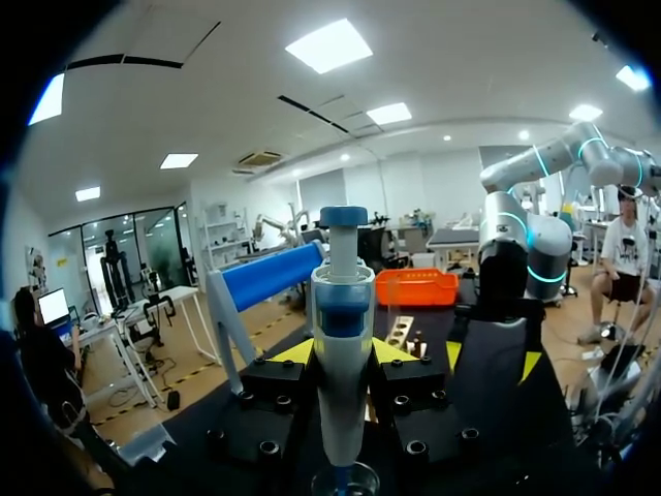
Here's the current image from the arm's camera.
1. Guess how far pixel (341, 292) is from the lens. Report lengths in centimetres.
7.5 centimetres from the camera.
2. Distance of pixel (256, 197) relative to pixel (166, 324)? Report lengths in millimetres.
3970 millimetres
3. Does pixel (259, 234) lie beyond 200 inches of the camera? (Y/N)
N
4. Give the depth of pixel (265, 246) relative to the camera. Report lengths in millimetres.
About 5539 millimetres from the camera.
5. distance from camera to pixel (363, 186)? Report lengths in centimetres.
Maybe 562.9 centimetres.
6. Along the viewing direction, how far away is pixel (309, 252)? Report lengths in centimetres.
Roughly 48.6 centimetres.
